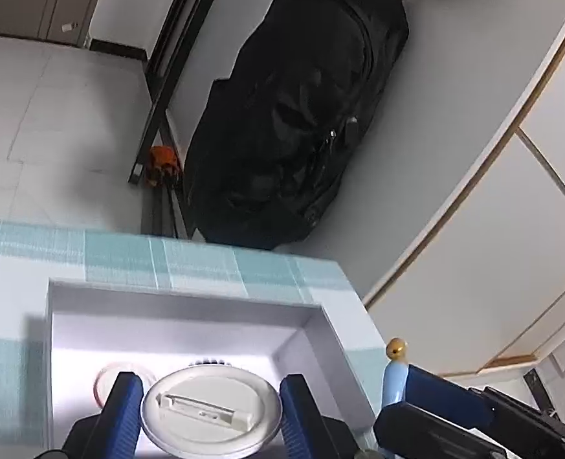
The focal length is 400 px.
Estimate depth: the surface at (302, 38). (in mm) A rough figure will do. The surface at (302, 38) sits about 478 millimetres away.
How much extra distance from the camera does the surface at (211, 164) have compared with the surface at (145, 361) in mm? A rough figure will do. 362 millimetres.
Give me the direct distance from the surface at (244, 430) to the surface at (345, 448). (in mm) A rough figure will do. About 33 millimetres apart.
Find which of the surface at (345, 448) and the surface at (244, 430) lies farther from the camera. The surface at (244, 430) is more distant.
The surface at (455, 356) is how far from the camera in mm? A rough figure will do. Approximately 899 millimetres.
Give me the range from the camera to the surface at (26, 235). (in mm) A rough figure will do. Close to 265 millimetres.
Calculate the distance from the surface at (26, 235) to the surface at (302, 38). (in mm) A rough figure will do. I'd say 401 millimetres.
distance from the surface at (211, 164) to the surface at (455, 356) in mm? A rough figure will do. Around 741 millimetres, point to point.
